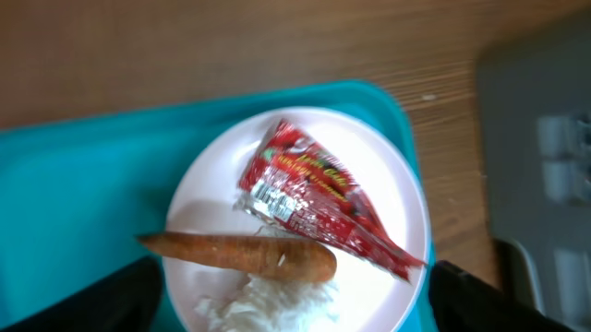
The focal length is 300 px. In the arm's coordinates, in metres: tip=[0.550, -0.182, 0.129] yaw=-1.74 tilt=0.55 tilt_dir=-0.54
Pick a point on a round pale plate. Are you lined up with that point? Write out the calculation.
Round pale plate: pixel (376, 298)
Where the gripper would land: (257, 223)
Gap right in the image ≈ 0.092 m
Gap up in the image ≈ -0.059 m
Image right, in the arm's axes = (cos(yaw), sin(yaw)) = (cos(-1.74), sin(-1.74)) = (-0.168, -0.986)
Image up, in the arm's axes = (-sin(yaw), cos(yaw)) = (0.986, -0.168)
Move = gap right · image right + gap up · image up = 0.092 · (-0.168, -0.986) + (-0.059) · (0.986, -0.168) = (-0.074, -0.081) m
Target = tip + move = (0.550, -0.182) + (-0.074, -0.081) = (0.476, -0.263) m
Length of the move = √((-0.074)² + (-0.081)²) = 0.110 m
Lined up (within 0.02 m)? 0.110 ≥ 0.02, so no
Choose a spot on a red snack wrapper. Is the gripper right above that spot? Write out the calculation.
Red snack wrapper: pixel (302, 194)
Where the gripper would land: (257, 223)
Gap right in the image ≈ 0.028 m
Gap up in the image ≈ 0.021 m
Image right, in the arm's axes = (cos(yaw), sin(yaw)) = (cos(-1.74), sin(-1.74)) = (-0.168, -0.986)
Image up, in the arm's axes = (-sin(yaw), cos(yaw)) = (0.986, -0.168)
Move = gap right · image right + gap up · image up = 0.028 · (-0.168, -0.986) + 0.021 · (0.986, -0.168) = (0.016, -0.031) m
Target = tip + move = (0.550, -0.182) + (0.016, -0.031) = (0.566, -0.213) m
Length of the move = √(0.016² + (-0.031)²) = 0.035 m
Lined up (within 0.02 m)? 0.035 ≥ 0.02, so no
